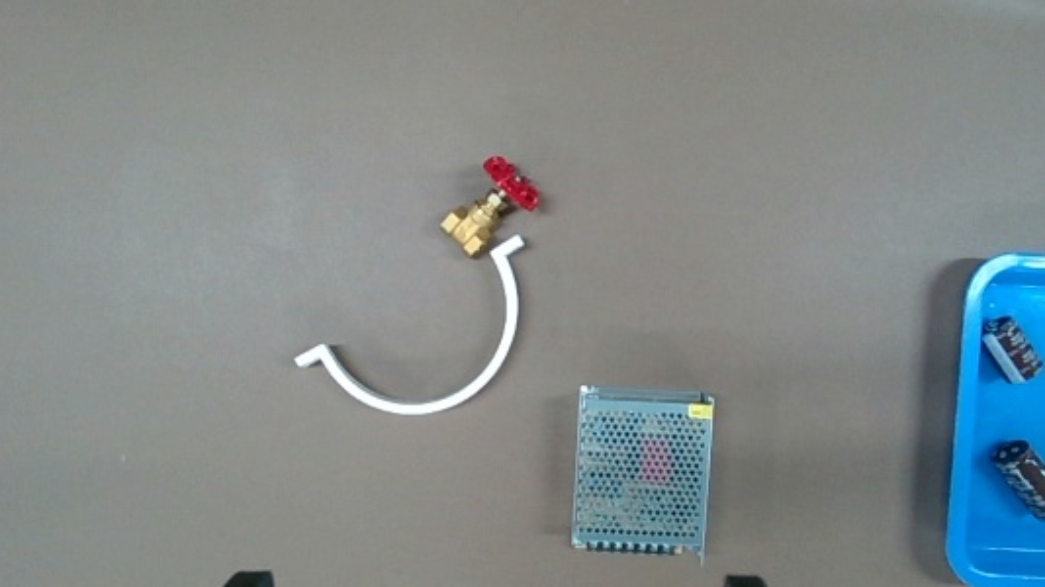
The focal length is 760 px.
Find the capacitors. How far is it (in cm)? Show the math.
Location: (1012, 347)
Opposite edges: (992, 320), (1029, 378)
Apparent size = √((1029 - 992)² + (378 - 320)²) = 69 px
True size ≈ 5.3 cm
Depth = focal length · true size / apparent size = 760 · 5.3 / 69 = 58.4 cm
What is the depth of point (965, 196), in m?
0.605
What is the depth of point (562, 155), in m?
0.601
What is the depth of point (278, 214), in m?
0.601
